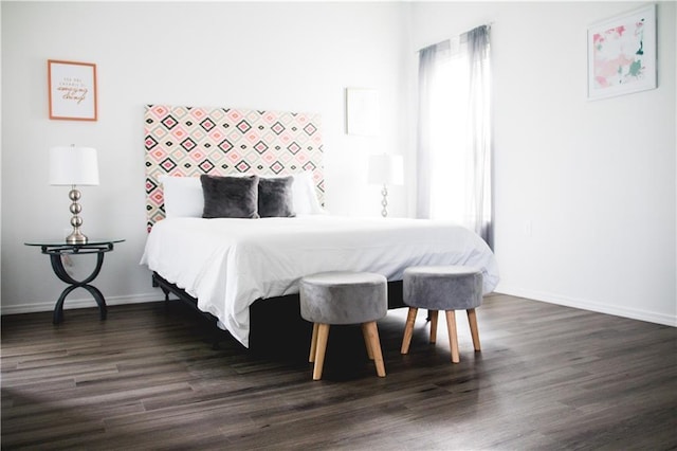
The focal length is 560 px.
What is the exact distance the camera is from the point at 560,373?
103 inches

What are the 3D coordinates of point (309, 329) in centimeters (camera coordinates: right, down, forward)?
(-19, 67, 357)

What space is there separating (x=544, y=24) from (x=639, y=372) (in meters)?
2.87

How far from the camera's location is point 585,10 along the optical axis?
4.03 m

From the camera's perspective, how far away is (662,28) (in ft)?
11.6

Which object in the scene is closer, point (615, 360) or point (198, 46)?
point (615, 360)

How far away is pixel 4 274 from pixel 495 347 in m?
3.61

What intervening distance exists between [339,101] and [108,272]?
106 inches

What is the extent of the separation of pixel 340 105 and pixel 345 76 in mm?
298

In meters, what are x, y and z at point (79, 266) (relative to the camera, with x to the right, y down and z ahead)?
(-2.08, 0.33, 4.47)

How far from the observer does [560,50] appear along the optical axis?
13.9 ft

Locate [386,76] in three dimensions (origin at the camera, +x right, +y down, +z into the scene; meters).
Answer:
(0.50, -1.56, 5.81)

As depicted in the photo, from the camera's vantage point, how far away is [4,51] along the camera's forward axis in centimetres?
417

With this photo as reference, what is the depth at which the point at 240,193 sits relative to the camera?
4.26 meters

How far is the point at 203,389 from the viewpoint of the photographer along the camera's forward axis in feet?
8.15

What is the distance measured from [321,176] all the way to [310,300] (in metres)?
2.93

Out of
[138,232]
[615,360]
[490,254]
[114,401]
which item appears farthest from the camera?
[138,232]

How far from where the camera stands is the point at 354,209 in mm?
5691

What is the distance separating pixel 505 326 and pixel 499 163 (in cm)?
175

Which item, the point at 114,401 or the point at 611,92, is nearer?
the point at 114,401

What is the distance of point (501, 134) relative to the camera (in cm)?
479

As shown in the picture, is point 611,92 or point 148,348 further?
point 611,92

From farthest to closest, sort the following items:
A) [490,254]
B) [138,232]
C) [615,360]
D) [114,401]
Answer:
[138,232] → [490,254] → [615,360] → [114,401]
